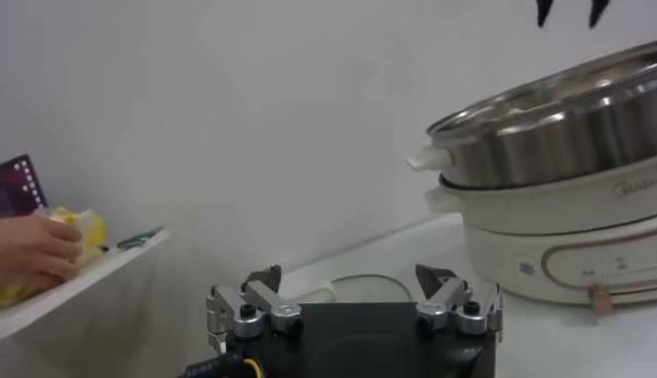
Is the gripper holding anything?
No, the gripper doesn't appear to be holding anything.
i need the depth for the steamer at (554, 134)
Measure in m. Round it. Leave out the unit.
0.31
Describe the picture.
A black and silver gripper faces a white surface with a white and metal electric cooker on the right, while a hand touches a yellow and white item on a white shelf at the left.
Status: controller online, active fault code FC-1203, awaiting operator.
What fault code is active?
The active fault code is FC-1203.
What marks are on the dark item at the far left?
It has a row of small white squares along its edge.
